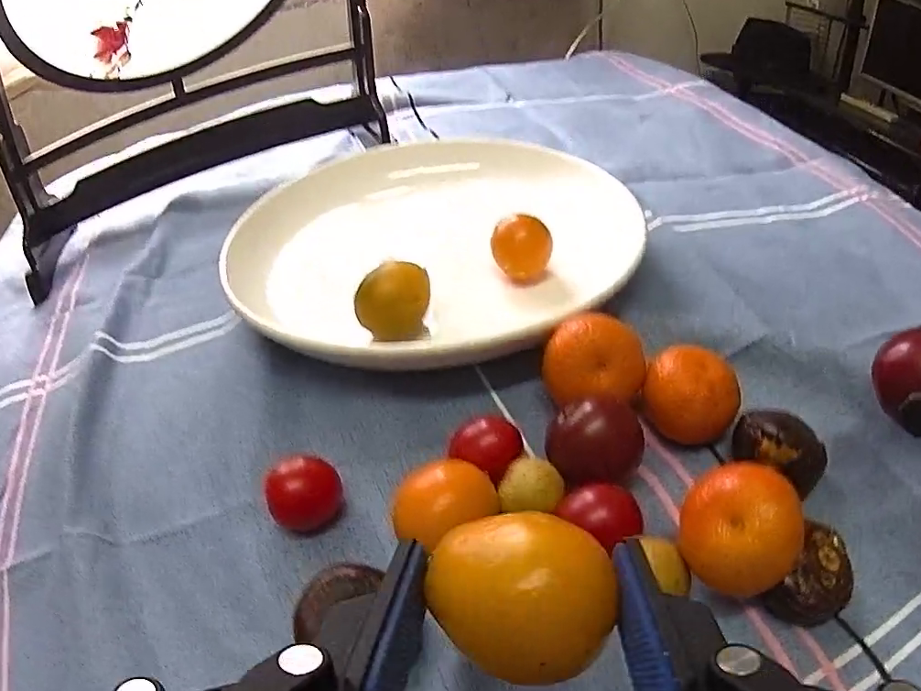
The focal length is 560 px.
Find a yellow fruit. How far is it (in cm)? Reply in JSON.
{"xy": [394, 301], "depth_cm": 25.8}
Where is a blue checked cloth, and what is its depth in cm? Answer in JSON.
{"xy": [69, 381], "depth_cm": 26.6}
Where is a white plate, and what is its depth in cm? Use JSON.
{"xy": [307, 244], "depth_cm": 34.4}
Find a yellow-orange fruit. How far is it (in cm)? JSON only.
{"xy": [524, 608], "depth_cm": 10.2}
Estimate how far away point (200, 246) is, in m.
0.37
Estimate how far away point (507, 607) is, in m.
0.10
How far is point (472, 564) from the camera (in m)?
0.11
